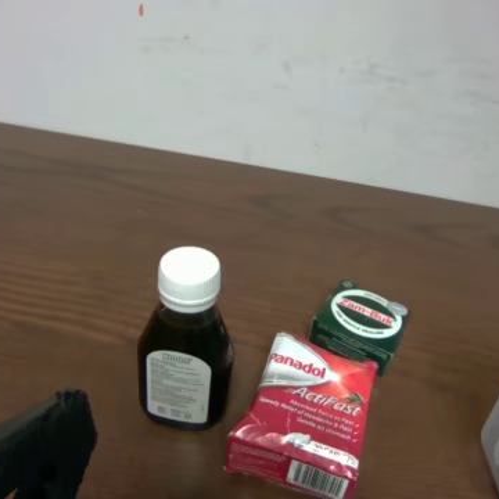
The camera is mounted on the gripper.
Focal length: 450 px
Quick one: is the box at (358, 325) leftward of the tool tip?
no
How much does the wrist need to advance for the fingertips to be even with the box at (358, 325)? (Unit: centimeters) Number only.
20.2
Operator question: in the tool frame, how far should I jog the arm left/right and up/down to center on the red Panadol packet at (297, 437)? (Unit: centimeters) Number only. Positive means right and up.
0.1, -12.0
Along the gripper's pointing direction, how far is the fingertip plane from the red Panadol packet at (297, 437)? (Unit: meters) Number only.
0.098
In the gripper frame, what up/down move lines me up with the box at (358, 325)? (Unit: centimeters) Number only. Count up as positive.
-12.3
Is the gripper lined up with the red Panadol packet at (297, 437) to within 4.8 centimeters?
no
